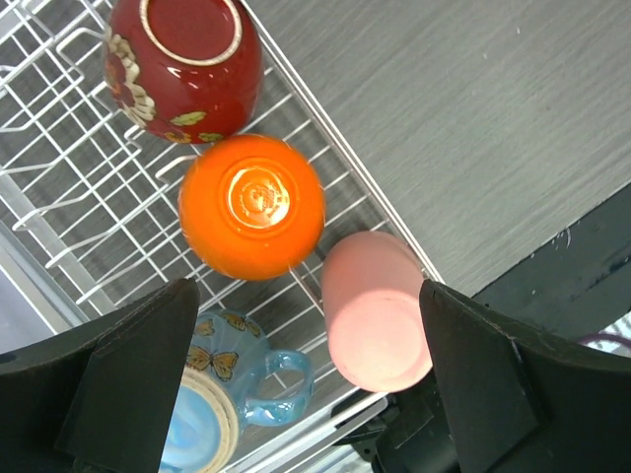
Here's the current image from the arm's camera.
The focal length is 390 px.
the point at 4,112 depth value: 13.7 in
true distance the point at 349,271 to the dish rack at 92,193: 10.0 in
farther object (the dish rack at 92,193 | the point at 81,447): the dish rack at 92,193
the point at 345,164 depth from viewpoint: 14.4 in
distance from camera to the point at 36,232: 13.0 in
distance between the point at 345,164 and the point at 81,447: 12.6 in
